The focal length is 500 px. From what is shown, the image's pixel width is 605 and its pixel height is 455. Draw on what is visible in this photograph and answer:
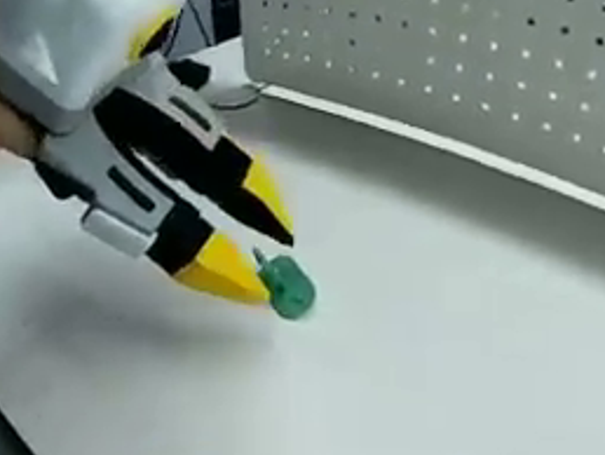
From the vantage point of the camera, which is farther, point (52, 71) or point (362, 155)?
point (362, 155)

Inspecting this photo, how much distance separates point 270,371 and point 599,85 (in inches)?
11.41

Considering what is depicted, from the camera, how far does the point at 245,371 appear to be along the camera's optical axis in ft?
0.798

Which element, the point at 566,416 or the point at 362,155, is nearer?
the point at 566,416

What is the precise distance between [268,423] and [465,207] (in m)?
0.213

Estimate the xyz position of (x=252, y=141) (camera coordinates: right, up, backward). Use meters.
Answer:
(-0.045, 0.076, -0.434)

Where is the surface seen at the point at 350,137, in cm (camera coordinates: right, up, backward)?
(4.2, 8.0, -43.2)

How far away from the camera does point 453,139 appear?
1.319 ft

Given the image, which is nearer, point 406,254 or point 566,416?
point 566,416

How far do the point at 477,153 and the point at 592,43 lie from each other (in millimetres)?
143

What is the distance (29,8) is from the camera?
145 millimetres

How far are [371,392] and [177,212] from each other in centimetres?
12.5

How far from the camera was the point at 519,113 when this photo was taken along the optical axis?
35.0 centimetres

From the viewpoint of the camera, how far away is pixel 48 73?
0.159 meters

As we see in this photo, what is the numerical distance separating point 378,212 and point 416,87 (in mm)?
128

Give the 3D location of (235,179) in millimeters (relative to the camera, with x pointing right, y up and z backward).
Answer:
(-34, 24, -248)

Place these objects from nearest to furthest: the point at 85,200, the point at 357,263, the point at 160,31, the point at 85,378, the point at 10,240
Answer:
the point at 160,31 → the point at 85,200 → the point at 85,378 → the point at 357,263 → the point at 10,240

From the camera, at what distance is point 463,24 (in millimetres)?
342

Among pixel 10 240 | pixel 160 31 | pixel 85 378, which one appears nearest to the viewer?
pixel 160 31

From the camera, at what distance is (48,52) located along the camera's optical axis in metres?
0.156

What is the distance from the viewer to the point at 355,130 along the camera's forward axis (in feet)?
1.457

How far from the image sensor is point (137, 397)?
0.231 m

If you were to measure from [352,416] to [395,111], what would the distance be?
0.946ft
